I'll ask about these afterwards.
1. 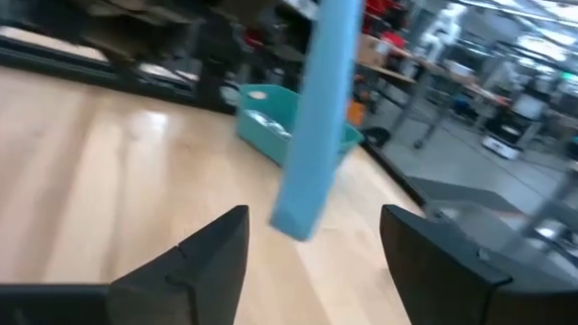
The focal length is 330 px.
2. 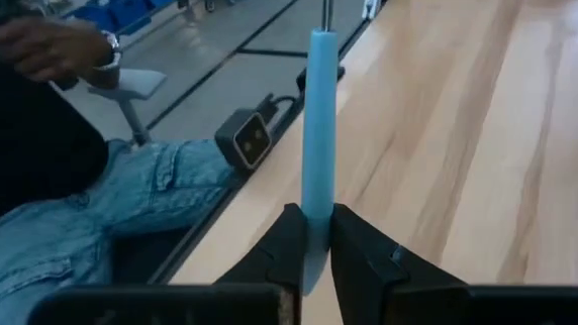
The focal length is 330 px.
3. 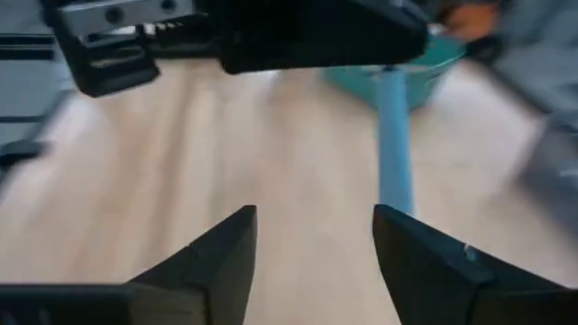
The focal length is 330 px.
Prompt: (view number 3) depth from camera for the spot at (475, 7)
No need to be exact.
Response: Looks like 2724 mm.

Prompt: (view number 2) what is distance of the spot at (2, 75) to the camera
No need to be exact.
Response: That's 474 mm.

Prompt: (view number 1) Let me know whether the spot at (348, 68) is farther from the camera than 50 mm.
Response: yes

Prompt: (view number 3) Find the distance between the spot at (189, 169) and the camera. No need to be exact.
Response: 377 mm, roughly.

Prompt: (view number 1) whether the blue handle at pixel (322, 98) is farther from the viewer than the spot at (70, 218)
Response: no

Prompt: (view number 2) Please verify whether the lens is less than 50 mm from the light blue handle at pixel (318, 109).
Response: no

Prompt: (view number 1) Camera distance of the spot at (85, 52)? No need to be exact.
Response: 582 mm, roughly.

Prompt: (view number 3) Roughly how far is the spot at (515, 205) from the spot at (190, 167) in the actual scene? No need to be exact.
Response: I get 369 mm.

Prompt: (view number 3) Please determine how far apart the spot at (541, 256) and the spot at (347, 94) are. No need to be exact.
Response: Approximately 325 mm.

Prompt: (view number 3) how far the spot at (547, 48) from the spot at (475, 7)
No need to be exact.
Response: About 886 mm, straight-line.

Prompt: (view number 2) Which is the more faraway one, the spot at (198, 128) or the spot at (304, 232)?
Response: It would be the spot at (198, 128).

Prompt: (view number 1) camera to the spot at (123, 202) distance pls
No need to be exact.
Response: Somewhere near 336 mm.

